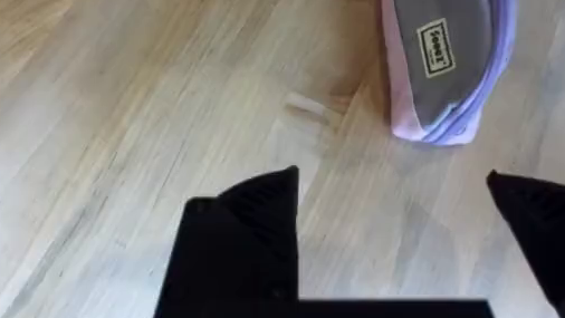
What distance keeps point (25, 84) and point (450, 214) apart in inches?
13.09

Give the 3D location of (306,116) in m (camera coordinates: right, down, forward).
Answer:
(0.019, -0.033, 0.318)

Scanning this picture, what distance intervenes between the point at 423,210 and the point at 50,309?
0.877 feet

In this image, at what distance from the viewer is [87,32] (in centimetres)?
32.2

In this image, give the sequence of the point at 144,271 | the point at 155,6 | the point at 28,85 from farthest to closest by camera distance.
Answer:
the point at 155,6 > the point at 28,85 > the point at 144,271

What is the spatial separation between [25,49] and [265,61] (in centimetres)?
17.9

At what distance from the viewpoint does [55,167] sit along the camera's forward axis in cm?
29.4

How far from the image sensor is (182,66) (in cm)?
32.1

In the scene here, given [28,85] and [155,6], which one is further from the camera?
[155,6]

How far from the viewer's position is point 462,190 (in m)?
0.313

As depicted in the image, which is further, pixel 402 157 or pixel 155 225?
pixel 402 157

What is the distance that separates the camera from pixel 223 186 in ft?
0.982

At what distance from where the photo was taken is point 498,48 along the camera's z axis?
0.798 feet

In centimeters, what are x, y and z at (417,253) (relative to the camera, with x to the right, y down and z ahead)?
(10.0, 7.1, 29.8)

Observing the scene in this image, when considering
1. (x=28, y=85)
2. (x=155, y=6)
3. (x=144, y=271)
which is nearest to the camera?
(x=144, y=271)

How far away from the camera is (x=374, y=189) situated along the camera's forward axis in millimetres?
307

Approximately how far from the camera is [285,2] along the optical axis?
342mm

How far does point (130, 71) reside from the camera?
316 millimetres

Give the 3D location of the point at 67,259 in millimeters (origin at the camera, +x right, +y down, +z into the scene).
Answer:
(-144, 67, 280)

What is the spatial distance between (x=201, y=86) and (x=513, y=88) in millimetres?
261

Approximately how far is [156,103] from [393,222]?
200 mm

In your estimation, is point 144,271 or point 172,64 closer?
point 144,271

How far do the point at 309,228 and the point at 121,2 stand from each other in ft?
0.760
